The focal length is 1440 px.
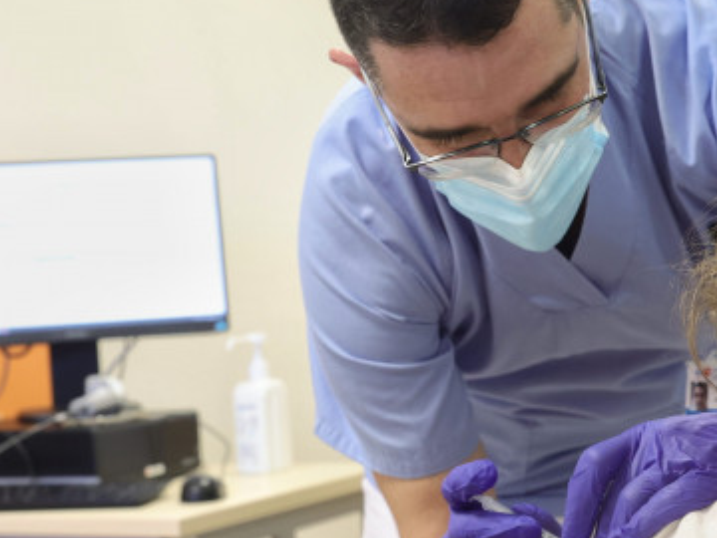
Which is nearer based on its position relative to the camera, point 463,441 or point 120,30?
point 463,441

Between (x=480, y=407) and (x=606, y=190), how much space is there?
33 centimetres

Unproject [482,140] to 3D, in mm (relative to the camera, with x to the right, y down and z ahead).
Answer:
(104, -107, 1197)

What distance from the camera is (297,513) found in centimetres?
244

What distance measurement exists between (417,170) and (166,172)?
146 centimetres

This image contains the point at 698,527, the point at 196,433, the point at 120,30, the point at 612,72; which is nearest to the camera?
the point at 698,527

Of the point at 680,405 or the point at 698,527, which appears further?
the point at 680,405

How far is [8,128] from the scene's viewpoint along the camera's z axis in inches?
115

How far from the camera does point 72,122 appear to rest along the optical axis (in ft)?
9.98

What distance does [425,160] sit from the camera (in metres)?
1.25

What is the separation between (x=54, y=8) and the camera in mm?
3027

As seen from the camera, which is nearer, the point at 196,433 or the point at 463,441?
the point at 463,441

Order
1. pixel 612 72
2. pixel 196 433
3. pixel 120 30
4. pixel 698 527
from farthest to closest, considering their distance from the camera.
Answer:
1. pixel 120 30
2. pixel 196 433
3. pixel 612 72
4. pixel 698 527

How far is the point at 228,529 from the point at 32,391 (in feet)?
2.27

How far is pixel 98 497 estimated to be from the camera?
2.30m

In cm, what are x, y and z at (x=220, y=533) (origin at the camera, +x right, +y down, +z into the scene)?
(-21, 41, 228)

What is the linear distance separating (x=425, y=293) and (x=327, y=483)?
1075mm

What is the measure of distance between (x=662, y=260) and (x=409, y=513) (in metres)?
0.37

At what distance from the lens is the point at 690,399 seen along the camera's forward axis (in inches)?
55.8

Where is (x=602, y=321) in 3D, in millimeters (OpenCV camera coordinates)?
(257, 56, 1495)

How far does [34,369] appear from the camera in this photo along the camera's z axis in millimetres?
2829

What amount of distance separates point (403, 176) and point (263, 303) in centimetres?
206

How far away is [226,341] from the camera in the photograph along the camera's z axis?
10.9 ft
